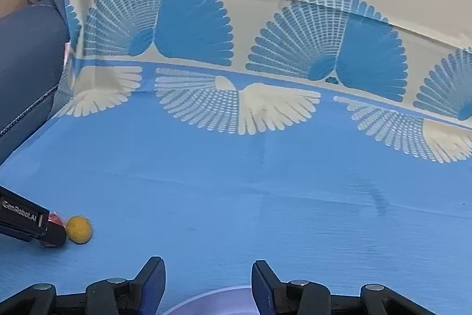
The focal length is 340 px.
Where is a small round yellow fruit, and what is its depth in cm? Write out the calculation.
Position in the image: (79, 230)
Endpoints: (79, 215), (79, 244)
Apparent size = 244 - 215 = 29 px
Physical size: about 2.7 cm
Distance = focal length * physical size / apparent size = 340 * 2.7 / 29 = 31.7 cm
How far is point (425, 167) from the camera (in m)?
0.400
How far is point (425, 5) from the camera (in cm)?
41.4
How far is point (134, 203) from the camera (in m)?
0.357
